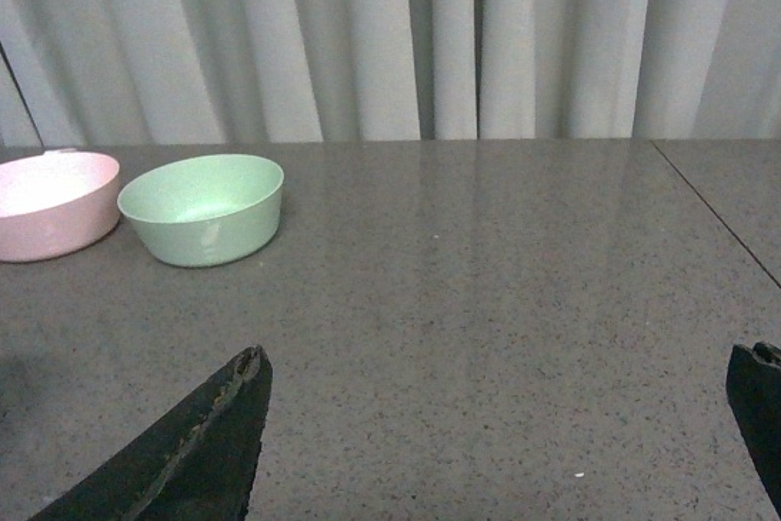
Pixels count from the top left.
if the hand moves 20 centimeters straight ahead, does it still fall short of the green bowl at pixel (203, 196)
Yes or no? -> Yes.
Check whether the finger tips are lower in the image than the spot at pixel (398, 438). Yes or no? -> No.
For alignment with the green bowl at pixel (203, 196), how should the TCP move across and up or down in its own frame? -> Left by 0.206 meters; down by 0.143 meters.
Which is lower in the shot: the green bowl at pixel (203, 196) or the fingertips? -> The fingertips.
